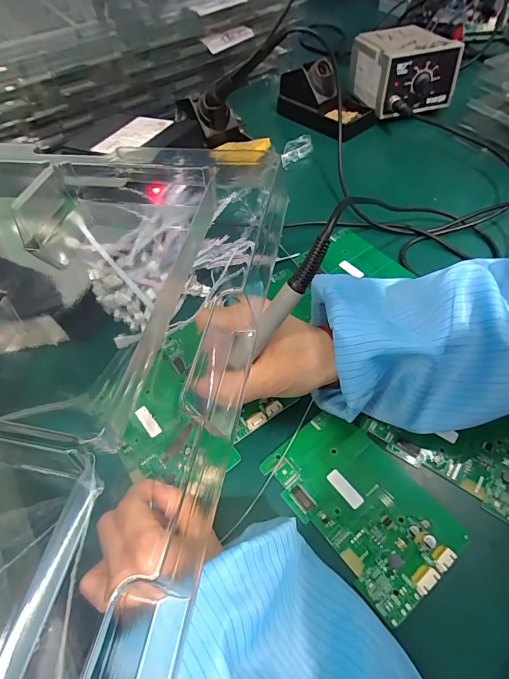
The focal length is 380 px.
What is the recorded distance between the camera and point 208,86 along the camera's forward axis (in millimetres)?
679

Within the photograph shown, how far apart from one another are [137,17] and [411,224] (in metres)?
0.51

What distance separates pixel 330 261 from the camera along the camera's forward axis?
1.407 ft

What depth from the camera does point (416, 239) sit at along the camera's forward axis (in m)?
0.44

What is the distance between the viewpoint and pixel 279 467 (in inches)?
11.70

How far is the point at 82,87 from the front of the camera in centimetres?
56.8

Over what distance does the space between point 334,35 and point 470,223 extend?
69.0 cm

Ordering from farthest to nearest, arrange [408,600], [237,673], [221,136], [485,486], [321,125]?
[321,125]
[221,136]
[485,486]
[408,600]
[237,673]

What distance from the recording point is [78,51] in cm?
53.9

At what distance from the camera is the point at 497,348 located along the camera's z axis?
0.837 feet

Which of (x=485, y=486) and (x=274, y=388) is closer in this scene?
(x=274, y=388)

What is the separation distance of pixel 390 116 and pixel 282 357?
53.8 centimetres

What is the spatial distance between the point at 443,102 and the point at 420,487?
59.7 centimetres

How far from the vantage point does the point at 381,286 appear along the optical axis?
1.117 ft

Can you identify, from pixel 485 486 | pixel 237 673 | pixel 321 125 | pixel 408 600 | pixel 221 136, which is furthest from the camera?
pixel 321 125

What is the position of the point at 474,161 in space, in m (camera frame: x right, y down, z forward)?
(0.319, -0.258, 0.551)

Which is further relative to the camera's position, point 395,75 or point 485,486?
point 395,75

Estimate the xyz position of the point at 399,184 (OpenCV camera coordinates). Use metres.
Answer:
(0.233, -0.249, 0.612)

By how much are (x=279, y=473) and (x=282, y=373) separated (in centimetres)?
9.8

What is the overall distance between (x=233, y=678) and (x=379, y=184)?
2.113 ft

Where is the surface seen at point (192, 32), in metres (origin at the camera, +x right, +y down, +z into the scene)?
(-0.098, -0.486, 0.603)

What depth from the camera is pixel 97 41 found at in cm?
54.3
